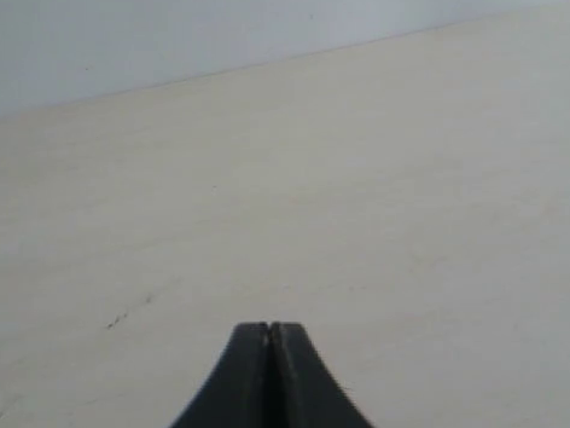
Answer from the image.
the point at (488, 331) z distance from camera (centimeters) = 34.2
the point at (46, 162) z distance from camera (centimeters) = 54.8
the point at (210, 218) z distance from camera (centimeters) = 45.4
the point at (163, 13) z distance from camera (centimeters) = 62.4
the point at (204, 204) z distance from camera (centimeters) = 46.8
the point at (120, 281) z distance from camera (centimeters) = 40.5
